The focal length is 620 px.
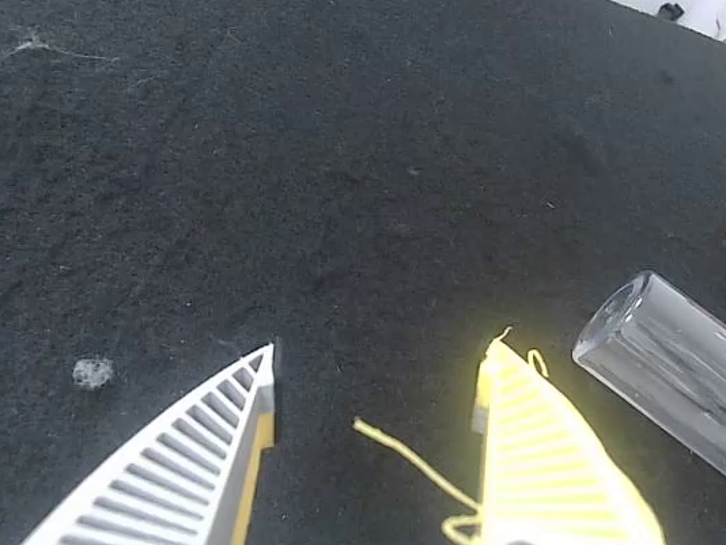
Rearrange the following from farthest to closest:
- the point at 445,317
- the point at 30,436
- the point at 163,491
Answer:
the point at 445,317, the point at 30,436, the point at 163,491

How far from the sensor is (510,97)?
1.038 feet

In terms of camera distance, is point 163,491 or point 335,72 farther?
point 335,72

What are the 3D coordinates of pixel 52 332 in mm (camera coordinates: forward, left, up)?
(189, 96, -19)

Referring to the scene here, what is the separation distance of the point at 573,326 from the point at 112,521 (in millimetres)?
205

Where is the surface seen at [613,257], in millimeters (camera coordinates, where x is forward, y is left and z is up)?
(273, -109, 7)

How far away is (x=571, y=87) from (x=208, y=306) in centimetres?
23.4

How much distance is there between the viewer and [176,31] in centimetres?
28.3

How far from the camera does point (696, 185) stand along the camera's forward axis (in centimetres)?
31.7

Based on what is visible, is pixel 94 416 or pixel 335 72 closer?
pixel 94 416

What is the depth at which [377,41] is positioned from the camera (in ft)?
1.03

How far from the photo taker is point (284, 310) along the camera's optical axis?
0.22 m

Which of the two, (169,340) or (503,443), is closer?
(503,443)

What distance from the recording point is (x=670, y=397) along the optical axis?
225 millimetres

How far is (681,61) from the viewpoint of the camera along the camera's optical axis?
1.255 feet

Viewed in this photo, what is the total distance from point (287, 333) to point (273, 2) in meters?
0.19

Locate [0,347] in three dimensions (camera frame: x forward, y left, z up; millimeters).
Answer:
(184, 109, -23)

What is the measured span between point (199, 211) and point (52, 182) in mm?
52

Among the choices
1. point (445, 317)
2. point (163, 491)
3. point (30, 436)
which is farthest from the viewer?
point (445, 317)

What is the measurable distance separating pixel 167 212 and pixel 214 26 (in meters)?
0.12

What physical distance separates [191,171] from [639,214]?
0.670 ft

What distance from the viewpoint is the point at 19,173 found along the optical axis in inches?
8.62

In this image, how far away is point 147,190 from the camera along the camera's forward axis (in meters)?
0.23
